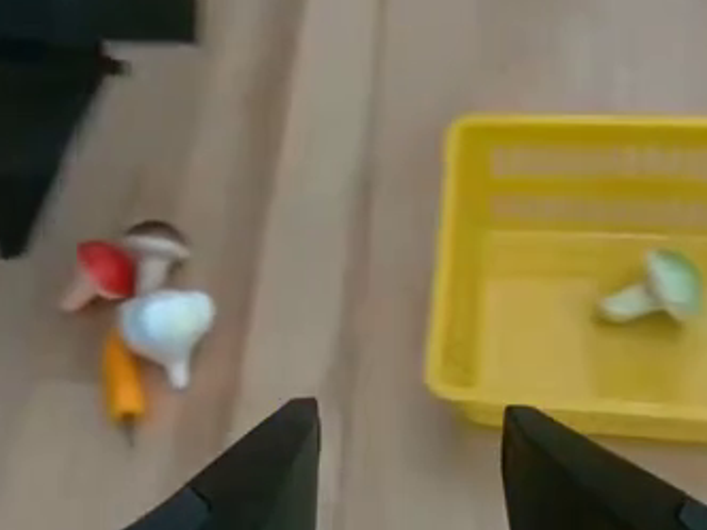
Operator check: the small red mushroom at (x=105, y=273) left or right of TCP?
left

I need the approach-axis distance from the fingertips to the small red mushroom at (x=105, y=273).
approx. 18.5 cm

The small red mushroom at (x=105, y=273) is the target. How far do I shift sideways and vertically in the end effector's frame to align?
left 11.6 cm, down 3.2 cm

